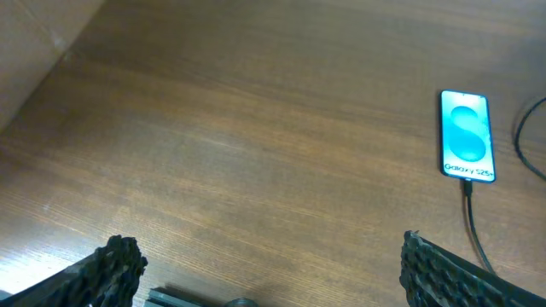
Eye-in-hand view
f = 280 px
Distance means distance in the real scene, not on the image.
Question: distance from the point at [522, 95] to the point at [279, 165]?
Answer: 44.1 cm

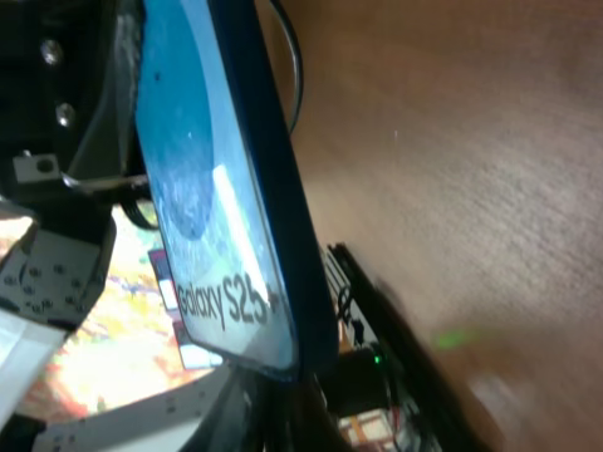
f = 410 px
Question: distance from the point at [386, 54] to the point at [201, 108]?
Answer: 33.2 cm

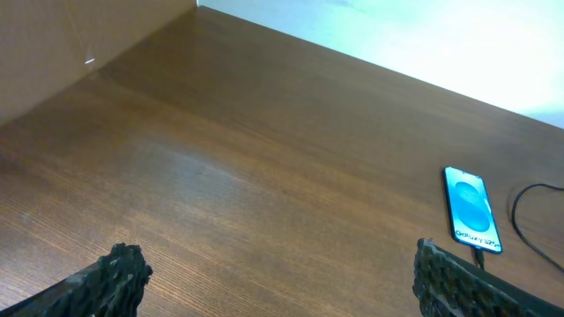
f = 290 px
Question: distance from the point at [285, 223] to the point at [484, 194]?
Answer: 37.3 cm

